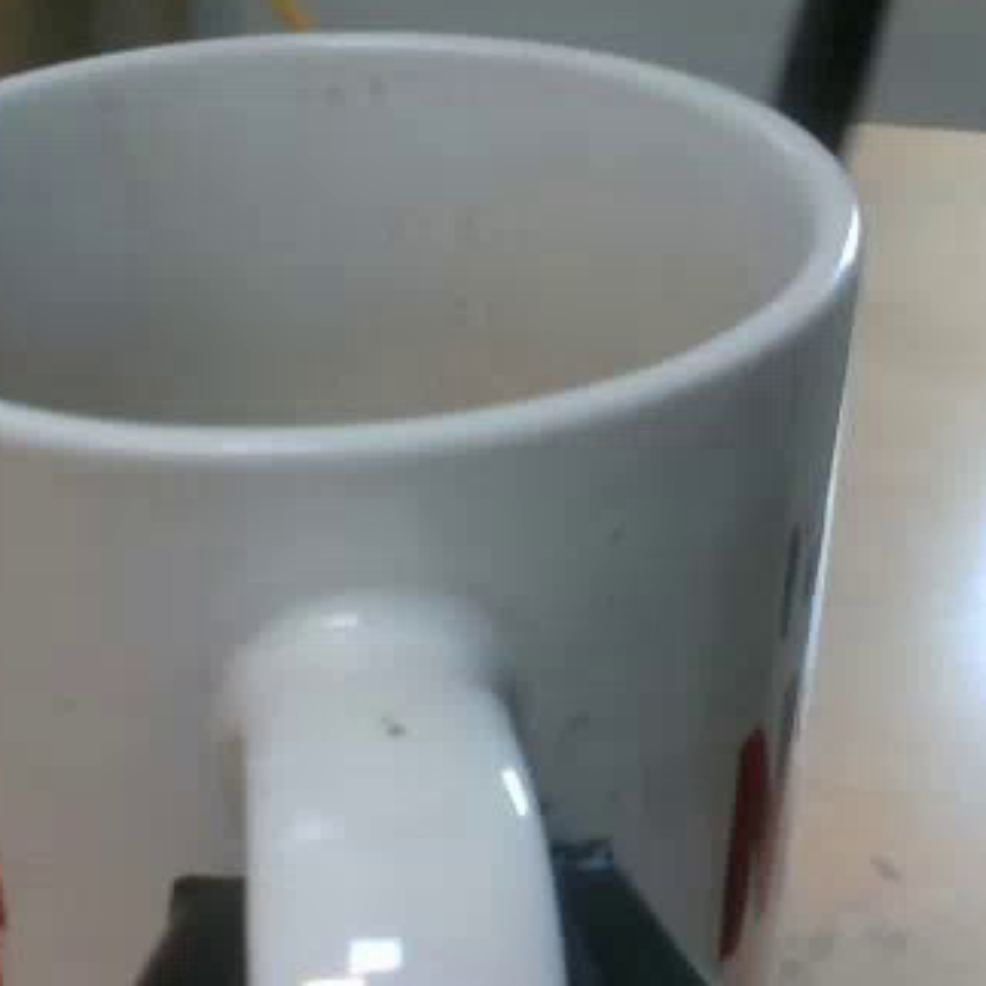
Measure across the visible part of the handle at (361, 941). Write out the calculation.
Physical span ≈ 1.5 cm
Endpoints: (249, 948), (557, 931)
Span in the image = sqrt((557 - 249)^2 + (948 - 931)^2) = 308 px
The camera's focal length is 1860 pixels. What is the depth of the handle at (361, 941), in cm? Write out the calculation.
Distance from the camera = focal length * physical span / span in the image = 1860 * 1.5 / 308 = 9.1 cm
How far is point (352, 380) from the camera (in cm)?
18.7
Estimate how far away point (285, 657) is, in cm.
11.3
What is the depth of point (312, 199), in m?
0.18
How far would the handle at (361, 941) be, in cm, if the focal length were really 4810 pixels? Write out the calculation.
Distance from the camera = focal length * physical span / span in the image = 4810 * 1.5 / 308 = 23.4 cm
